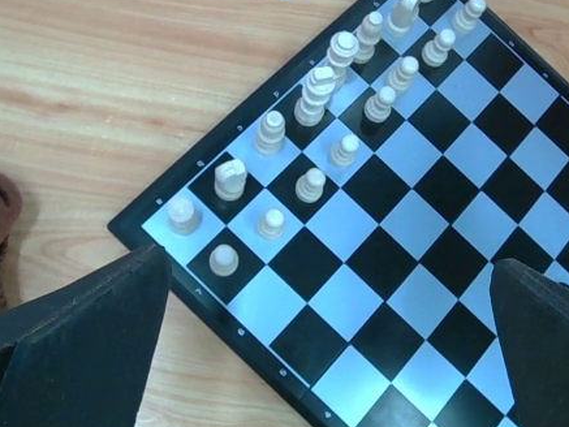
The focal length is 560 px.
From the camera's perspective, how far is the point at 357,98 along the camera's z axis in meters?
0.347

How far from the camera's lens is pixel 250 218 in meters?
0.323

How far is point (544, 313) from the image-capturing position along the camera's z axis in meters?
0.107

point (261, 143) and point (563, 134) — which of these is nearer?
point (261, 143)

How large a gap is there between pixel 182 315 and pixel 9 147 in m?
0.138

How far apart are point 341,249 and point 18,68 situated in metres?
0.220

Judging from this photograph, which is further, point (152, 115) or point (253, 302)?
point (152, 115)

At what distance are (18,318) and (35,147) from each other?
0.854 feet

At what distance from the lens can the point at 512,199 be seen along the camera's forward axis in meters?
0.344

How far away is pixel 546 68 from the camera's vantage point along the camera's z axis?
37.0 centimetres

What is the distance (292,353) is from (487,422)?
119mm

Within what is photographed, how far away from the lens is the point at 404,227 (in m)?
0.333

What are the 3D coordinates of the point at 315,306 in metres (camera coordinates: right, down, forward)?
(0.018, 0.052, 0.317)

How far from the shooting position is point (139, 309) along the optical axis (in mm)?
132

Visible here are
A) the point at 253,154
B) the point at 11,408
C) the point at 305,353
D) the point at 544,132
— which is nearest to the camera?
the point at 11,408

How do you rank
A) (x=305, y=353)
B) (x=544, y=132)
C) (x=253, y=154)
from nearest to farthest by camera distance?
(x=305, y=353), (x=253, y=154), (x=544, y=132)

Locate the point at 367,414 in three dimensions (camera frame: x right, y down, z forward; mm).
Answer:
(46, 110, 308)

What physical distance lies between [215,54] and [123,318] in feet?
0.879

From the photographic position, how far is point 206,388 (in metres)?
0.317

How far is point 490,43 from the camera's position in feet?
1.208

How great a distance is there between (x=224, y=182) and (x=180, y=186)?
3.3cm

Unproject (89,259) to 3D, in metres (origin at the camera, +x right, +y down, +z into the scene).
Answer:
(-0.109, 0.026, 0.324)

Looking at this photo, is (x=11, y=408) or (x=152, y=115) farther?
(x=152, y=115)
